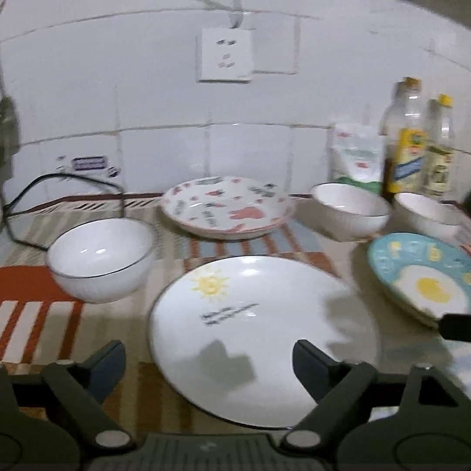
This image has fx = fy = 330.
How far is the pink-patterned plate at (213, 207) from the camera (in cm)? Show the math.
True size ≈ 19.7 cm
Edge pixels: (162, 208), (295, 208)
Size in the image = 295 − 162 = 133 px
Distance from the camera = focal length × true size / size in the image = 330 × 19.7 / 133 = 48.9 cm
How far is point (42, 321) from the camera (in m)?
0.32
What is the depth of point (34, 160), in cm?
51.1
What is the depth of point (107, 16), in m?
0.39
